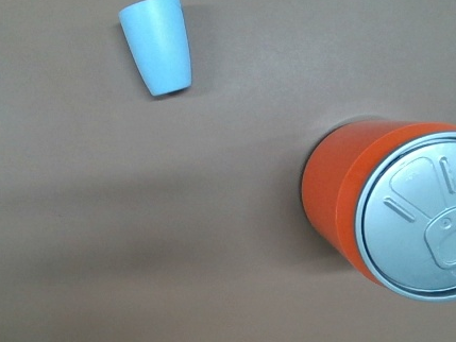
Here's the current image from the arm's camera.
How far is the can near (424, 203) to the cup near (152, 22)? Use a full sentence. The distance from the can near (424, 203) to the cup near (152, 22) is 14.1 inches.
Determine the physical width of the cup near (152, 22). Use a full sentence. The breadth of the cup near (152, 22) is about 2.7 inches.
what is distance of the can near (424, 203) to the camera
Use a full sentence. Looking through the camera, the can near (424, 203) is about 15.1 inches away.
